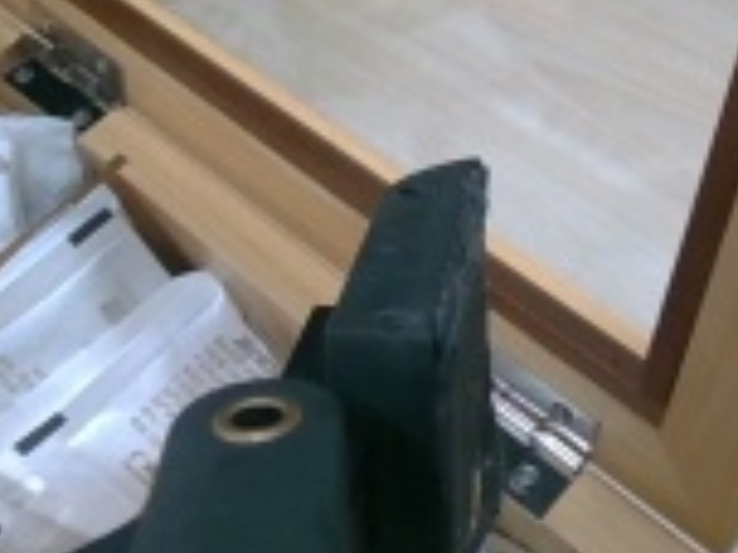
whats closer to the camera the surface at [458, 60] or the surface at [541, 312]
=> surface at [541, 312]
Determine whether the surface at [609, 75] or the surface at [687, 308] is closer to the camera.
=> surface at [687, 308]
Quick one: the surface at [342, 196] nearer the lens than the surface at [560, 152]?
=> yep
